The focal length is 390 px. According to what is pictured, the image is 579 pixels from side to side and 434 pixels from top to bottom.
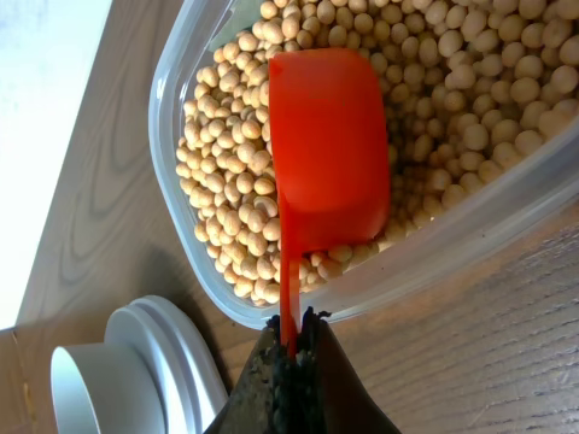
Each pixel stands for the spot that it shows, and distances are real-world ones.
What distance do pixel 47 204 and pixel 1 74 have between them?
0.253 m

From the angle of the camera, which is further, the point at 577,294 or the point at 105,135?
the point at 105,135

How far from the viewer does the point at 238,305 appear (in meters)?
0.142

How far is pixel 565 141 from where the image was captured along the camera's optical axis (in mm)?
71

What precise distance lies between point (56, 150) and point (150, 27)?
261 millimetres

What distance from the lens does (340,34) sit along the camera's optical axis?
0.422 feet

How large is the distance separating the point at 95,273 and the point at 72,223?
86mm

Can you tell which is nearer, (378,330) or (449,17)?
(449,17)

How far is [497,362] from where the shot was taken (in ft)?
0.496

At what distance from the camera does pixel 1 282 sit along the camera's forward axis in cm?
72.2

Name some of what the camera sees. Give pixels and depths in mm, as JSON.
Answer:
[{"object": "red scoop", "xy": [328, 147], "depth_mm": 102}, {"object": "beans", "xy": [471, 60], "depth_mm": 116}, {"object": "tub", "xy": [508, 187], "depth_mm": 78}]

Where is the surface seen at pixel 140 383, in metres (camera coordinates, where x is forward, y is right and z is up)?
(0.272, -0.104, -0.117)

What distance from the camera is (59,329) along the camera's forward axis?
2.052 feet

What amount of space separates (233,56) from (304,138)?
0.210 ft

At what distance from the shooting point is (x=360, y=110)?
0.341 ft

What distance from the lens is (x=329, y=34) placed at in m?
0.130

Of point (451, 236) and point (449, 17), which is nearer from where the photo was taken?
point (451, 236)

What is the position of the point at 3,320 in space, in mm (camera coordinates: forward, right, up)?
(880, -655, -236)
